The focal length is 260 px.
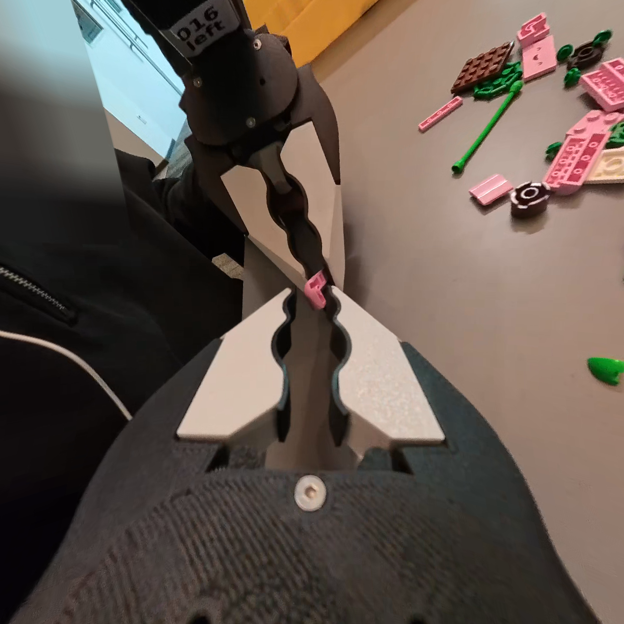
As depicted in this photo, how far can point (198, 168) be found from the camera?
16.7cm

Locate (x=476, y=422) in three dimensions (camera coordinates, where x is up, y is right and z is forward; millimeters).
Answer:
(-28, 42, 67)

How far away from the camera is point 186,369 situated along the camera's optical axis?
8.2 cm

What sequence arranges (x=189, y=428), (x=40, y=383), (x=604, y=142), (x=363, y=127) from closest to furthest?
1. (x=189, y=428)
2. (x=604, y=142)
3. (x=40, y=383)
4. (x=363, y=127)

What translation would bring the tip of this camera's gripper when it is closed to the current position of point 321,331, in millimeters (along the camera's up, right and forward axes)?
(-29, 7, 40)

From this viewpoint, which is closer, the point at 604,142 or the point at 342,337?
the point at 342,337

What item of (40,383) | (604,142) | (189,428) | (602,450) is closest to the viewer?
(189,428)

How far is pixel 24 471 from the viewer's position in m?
0.143

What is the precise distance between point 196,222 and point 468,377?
343 millimetres

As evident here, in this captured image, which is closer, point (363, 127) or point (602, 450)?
point (602, 450)

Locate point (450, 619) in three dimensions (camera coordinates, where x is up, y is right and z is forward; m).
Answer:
(-0.043, 0.019, 0.037)

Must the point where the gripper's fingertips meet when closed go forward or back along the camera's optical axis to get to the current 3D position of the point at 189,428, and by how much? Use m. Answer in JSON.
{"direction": "back", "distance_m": 0.088}

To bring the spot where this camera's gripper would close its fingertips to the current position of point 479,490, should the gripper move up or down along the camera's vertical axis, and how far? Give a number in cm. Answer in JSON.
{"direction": "down", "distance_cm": 5.1}

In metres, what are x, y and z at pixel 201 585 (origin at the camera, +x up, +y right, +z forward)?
(-0.041, -0.017, 0.039)

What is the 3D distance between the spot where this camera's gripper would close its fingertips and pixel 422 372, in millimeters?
86

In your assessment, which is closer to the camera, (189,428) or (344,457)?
(189,428)

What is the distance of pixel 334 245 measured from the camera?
0.520ft

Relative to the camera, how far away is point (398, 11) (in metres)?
0.309

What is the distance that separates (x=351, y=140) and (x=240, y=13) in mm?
145

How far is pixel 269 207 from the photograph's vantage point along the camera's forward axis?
16.4 cm

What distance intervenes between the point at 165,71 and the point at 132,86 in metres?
0.956

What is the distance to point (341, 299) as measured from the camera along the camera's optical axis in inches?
4.61

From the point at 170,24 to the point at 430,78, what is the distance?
0.215 m

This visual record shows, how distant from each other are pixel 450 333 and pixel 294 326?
111 millimetres

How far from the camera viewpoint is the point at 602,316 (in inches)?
4.43

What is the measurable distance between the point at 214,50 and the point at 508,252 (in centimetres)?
20.5

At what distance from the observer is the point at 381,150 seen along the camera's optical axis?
0.762 ft
